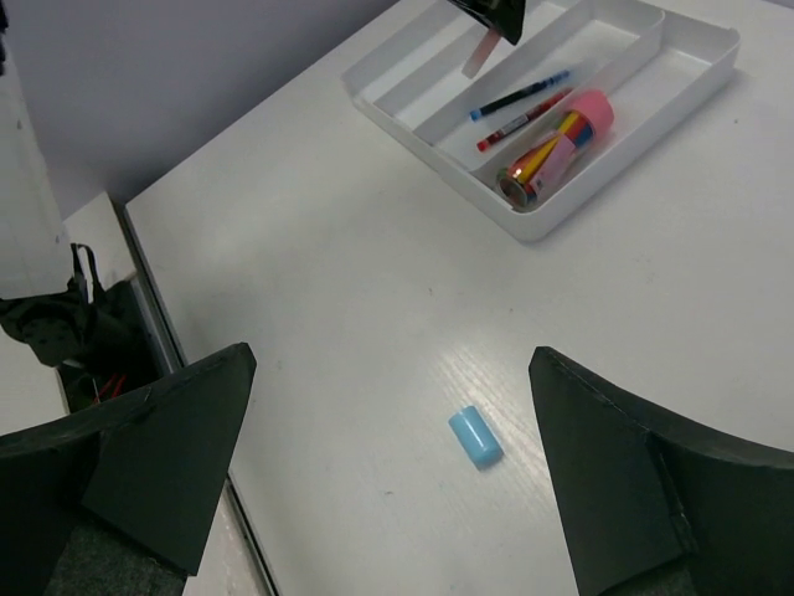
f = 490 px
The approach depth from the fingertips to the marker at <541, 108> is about 0.39 m.
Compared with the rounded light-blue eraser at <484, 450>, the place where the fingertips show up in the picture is higher.
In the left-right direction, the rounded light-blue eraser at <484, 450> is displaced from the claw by 0.06 m to the right.
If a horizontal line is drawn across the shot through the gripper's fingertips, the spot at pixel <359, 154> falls above it.
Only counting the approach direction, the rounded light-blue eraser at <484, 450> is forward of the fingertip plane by 0.06 m.
